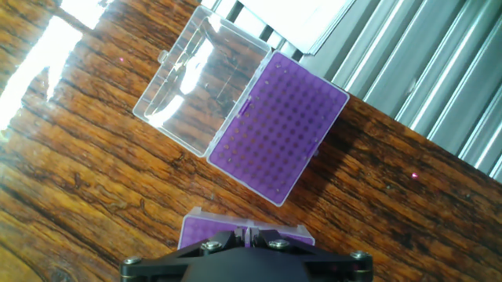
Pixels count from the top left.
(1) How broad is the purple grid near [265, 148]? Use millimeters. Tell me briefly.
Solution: The purple grid near [265, 148] measures 78 millimeters across.
